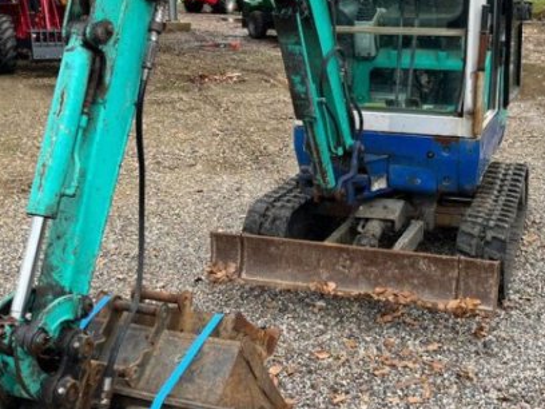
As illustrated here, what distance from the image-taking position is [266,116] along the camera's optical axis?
32.3ft

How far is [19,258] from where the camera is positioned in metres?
5.31

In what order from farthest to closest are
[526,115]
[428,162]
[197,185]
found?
[526,115] > [197,185] > [428,162]

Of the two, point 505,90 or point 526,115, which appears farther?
point 526,115

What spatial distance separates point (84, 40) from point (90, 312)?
2.86ft

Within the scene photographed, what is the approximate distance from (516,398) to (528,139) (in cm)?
565

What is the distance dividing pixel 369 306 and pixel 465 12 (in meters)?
1.73

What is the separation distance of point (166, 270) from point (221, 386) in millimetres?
2587

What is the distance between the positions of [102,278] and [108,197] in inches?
93.6

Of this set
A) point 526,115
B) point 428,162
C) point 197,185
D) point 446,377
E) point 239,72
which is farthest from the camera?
point 239,72

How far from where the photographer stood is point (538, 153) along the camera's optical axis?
811 centimetres

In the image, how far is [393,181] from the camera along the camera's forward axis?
4.67 metres

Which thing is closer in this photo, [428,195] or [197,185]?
[428,195]

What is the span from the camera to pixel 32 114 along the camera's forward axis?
9.58 m

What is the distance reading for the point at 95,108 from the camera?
8.49 feet

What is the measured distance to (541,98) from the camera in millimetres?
11120

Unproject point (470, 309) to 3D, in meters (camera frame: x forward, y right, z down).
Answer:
(3.98, 1.00, 0.53)

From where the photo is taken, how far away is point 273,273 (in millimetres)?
4404

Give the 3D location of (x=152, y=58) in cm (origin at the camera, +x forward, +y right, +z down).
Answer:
(282, -42, -52)

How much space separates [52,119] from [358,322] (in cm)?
231

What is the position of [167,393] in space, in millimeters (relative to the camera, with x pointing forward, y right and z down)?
(2576, -324, 588)

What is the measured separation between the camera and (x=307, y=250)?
4.30m
